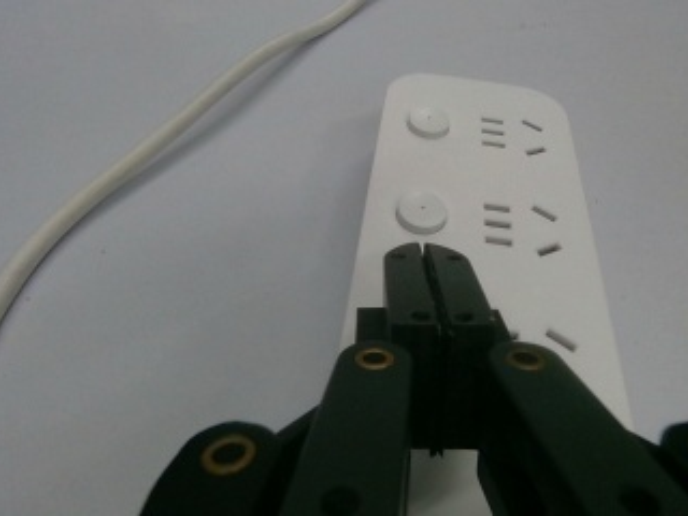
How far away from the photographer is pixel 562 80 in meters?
0.23

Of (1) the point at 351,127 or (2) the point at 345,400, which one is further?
(1) the point at 351,127

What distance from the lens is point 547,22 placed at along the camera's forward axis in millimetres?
268

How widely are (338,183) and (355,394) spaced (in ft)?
0.42

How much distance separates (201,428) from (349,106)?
14.9 cm

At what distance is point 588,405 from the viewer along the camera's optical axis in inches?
2.33

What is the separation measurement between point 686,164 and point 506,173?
113 millimetres

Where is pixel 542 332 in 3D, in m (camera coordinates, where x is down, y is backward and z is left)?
(0.018, -0.111, -0.049)

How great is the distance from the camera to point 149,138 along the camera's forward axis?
180 millimetres

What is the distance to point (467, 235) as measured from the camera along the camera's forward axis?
0.13 metres

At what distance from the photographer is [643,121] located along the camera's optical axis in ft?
0.70

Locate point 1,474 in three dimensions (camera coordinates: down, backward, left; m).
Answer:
(0.053, -0.120, 0.084)

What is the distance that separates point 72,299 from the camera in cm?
15.0

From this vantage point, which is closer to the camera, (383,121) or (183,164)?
(383,121)

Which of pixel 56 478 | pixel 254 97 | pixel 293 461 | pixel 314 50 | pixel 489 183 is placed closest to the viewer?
pixel 293 461

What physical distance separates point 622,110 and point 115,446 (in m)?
0.25

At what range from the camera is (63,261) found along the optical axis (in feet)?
0.52

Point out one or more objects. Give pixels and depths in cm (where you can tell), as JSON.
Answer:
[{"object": "strip", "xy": [456, 175], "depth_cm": 14.4}, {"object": "cord", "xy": [80, 209]}]
